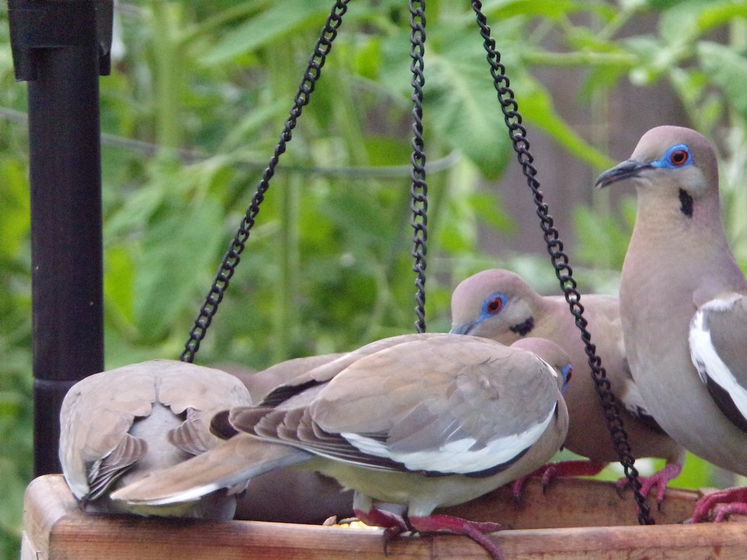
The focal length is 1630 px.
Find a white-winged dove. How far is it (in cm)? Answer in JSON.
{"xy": [397, 430], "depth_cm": 85.4}
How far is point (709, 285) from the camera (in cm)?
107.8
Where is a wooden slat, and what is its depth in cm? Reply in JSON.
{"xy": [219, 545], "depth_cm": 85.0}
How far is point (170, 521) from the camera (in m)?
0.863
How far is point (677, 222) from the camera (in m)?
1.100
